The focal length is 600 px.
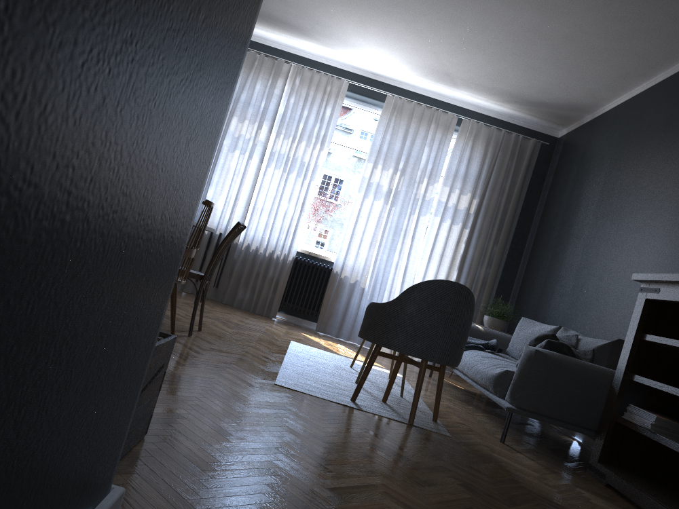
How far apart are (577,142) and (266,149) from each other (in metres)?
3.33

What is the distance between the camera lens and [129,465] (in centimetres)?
161

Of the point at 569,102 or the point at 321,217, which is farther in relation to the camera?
the point at 321,217

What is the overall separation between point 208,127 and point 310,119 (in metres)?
5.70

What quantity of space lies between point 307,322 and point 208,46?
5918 millimetres

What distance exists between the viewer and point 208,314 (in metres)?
5.31

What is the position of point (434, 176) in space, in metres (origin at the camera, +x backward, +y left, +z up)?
(-6.72, -1.06, 0.87)

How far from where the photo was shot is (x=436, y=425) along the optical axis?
343 cm

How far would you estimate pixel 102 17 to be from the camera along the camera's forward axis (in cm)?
62

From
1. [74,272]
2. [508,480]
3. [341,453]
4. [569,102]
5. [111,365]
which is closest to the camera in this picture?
[74,272]

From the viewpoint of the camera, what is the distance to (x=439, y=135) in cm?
680

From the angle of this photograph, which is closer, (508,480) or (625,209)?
(508,480)

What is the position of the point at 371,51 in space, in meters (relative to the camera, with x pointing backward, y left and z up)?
(-6.31, -0.34, 2.11)

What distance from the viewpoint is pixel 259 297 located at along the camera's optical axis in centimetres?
666

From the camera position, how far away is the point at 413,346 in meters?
3.25

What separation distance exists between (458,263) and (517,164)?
131cm

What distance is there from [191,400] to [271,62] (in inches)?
201

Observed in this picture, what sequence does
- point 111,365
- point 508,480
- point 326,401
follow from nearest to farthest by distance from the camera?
1. point 111,365
2. point 508,480
3. point 326,401

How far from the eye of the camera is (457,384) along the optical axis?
5.75 metres

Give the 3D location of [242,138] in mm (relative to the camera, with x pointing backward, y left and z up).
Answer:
(-6736, 1086, 1297)

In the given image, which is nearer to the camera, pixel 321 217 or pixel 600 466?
pixel 600 466

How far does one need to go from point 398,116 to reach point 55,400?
625cm

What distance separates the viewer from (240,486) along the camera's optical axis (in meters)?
1.69
